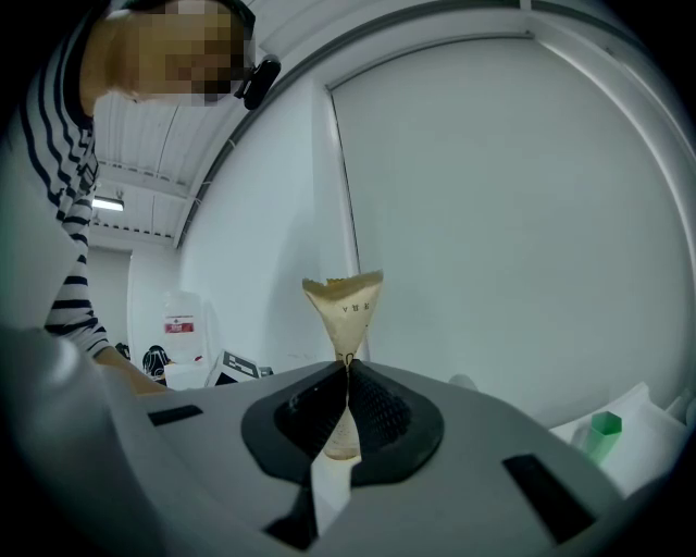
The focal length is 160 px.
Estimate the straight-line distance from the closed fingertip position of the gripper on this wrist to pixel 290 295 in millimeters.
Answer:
351

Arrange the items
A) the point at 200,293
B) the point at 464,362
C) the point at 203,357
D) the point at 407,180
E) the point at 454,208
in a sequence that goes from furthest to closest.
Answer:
the point at 200,293 > the point at 203,357 > the point at 407,180 > the point at 454,208 > the point at 464,362

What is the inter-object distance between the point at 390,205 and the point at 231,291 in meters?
0.748

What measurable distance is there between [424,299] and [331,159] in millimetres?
603

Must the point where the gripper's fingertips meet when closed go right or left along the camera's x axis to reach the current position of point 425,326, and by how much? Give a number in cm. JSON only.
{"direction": "right", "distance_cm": 20.4}

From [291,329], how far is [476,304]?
0.470 metres

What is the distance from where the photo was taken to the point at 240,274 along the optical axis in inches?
23.93

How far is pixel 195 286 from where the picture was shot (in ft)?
3.835

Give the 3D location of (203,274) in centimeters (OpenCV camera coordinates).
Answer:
(-108.1, -3.2, 99.3)

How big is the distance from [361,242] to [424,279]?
22.4cm

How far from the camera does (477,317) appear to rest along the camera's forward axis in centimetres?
32.7

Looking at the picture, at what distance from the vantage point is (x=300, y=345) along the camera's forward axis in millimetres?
394

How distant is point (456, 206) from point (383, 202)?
0.216 meters

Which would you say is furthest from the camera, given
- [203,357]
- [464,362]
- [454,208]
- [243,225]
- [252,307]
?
[203,357]

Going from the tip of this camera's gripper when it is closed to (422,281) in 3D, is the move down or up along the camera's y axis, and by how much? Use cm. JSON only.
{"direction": "up", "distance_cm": 4.7}

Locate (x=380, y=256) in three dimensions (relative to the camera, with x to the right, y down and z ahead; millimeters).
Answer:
(92, -67, 476)

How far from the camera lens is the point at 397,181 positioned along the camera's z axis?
46.6 centimetres

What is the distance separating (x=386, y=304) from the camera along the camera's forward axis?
0.451 metres

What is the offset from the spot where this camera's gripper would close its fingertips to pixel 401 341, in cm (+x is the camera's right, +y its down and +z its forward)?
(15.0, 11.5, 31.0)

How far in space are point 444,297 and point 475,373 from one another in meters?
0.209

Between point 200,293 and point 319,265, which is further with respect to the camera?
point 200,293

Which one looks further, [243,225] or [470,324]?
[243,225]

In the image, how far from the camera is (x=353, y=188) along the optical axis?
1.802 feet

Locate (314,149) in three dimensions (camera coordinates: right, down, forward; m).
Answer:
(-0.114, -0.436, 0.464)

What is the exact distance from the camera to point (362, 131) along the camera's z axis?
0.560 metres

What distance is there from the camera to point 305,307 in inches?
15.49

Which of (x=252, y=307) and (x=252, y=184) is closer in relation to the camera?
(x=252, y=307)
